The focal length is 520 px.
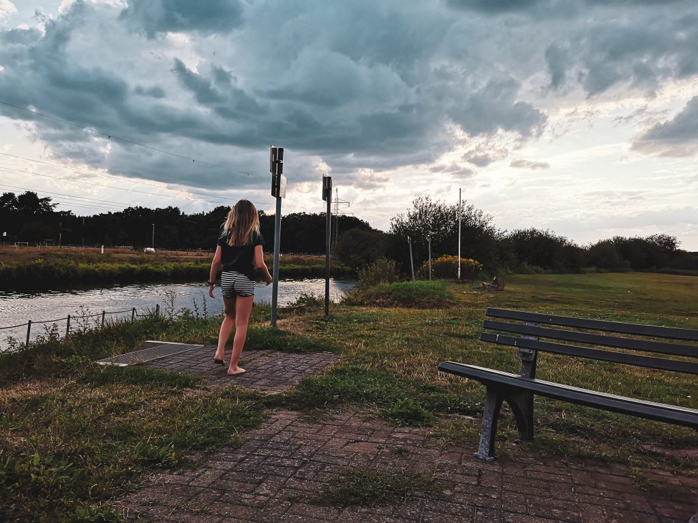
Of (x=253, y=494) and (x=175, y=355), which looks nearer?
(x=253, y=494)

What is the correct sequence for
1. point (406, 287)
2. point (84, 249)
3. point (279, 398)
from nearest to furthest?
1. point (279, 398)
2. point (406, 287)
3. point (84, 249)

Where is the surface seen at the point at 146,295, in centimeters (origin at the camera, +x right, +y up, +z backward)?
(-1057, -180, -2723)

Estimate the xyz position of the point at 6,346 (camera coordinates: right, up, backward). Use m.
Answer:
(-7.06, -1.76, -10.73)

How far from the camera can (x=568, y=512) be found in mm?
2645

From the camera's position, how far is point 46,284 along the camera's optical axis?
107ft

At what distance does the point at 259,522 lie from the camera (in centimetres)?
251

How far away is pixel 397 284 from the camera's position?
60.5ft

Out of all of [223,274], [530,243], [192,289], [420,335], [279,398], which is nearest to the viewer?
[279,398]

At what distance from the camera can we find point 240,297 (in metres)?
5.71

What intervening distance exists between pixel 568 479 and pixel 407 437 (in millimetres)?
1082

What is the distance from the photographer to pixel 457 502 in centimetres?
274

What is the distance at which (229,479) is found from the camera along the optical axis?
9.84ft

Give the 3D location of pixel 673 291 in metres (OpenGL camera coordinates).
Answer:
(15.62, -1.43, -25.09)

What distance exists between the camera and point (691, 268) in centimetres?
4588

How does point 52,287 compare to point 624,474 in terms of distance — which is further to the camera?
point 52,287

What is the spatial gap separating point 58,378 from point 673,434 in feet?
18.9

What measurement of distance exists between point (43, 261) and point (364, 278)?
28646mm

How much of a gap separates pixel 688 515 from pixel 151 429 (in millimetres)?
3339

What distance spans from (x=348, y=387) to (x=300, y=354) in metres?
2.12

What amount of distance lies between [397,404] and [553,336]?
4.69 feet

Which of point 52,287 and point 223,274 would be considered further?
point 52,287

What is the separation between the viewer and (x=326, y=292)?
11.0 m
